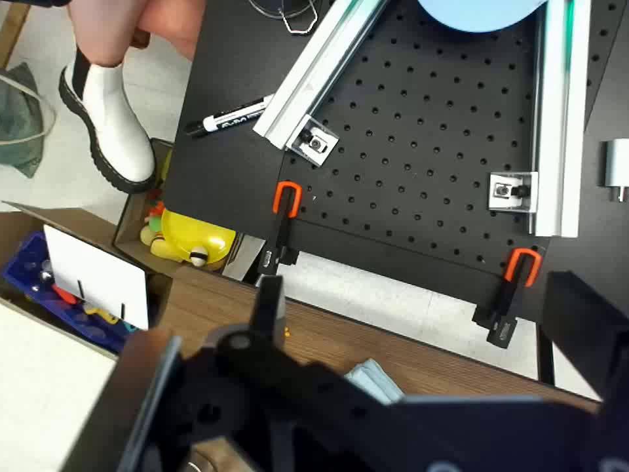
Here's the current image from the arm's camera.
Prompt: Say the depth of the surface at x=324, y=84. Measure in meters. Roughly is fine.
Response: 0.50 meters.

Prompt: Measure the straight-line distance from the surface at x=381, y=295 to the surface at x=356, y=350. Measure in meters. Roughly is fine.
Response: 0.71 meters.

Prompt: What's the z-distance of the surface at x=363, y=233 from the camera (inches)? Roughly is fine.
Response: 21 inches.

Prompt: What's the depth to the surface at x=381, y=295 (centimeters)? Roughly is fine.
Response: 131 centimeters.

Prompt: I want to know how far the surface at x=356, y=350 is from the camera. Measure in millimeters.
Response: 607 millimeters.

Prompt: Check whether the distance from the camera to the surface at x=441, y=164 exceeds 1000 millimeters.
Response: No.

